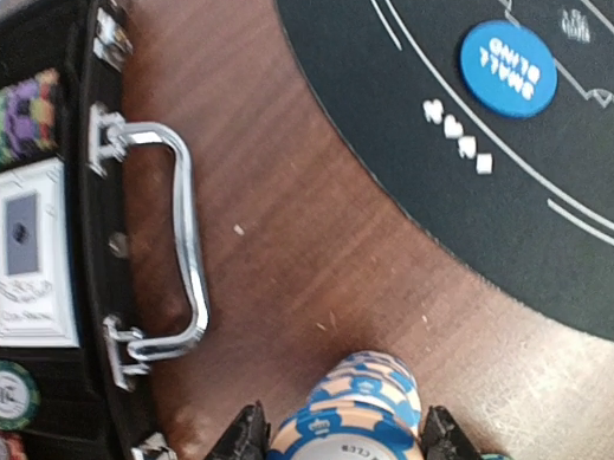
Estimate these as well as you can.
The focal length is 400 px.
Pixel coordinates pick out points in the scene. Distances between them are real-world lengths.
distance point (169,354) to point (524,381): 6.3in
point (275,28)-point (524,381) closer to camera: point (524,381)
estimated depth of point (522,267): 6.2in
